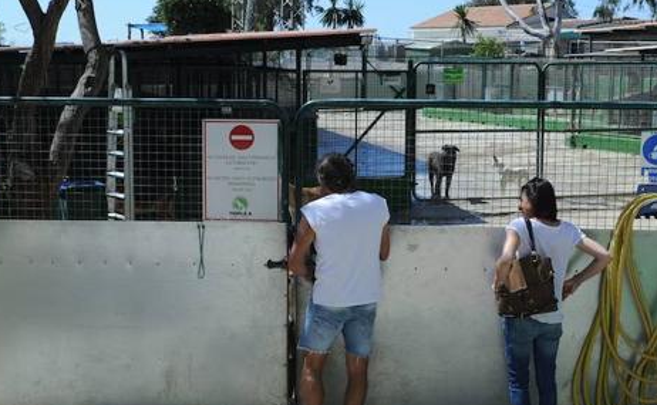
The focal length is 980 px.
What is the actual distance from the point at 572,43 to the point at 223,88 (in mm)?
36610

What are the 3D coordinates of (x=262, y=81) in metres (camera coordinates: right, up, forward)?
(-0.91, 1.66, 13.52)

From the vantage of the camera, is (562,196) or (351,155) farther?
(351,155)

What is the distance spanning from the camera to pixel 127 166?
24.8ft

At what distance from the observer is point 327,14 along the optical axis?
233 feet

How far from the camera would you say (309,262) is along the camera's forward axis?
5.20m

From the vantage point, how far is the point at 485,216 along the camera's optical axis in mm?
8018

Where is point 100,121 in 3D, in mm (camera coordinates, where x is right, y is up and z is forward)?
(-2318, 824, 9909)

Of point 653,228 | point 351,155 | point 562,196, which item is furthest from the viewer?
point 351,155

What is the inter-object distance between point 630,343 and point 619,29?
23.9 meters

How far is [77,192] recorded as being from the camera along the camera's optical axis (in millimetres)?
7784

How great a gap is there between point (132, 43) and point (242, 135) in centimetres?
684

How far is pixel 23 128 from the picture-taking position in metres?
6.42

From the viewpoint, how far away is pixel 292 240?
549 cm

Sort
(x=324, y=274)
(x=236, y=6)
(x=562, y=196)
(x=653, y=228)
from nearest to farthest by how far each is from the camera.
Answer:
(x=324, y=274) → (x=653, y=228) → (x=562, y=196) → (x=236, y=6)

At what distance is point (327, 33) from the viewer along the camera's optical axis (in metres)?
11.7

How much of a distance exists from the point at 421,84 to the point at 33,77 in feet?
57.6

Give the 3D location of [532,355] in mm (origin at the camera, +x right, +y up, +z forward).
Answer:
(1087, -820, 5271)

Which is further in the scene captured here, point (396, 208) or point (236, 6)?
point (236, 6)

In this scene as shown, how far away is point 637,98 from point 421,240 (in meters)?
16.1

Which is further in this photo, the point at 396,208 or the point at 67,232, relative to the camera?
the point at 396,208

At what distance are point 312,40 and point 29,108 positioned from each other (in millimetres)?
6343

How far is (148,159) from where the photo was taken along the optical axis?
6.58 metres
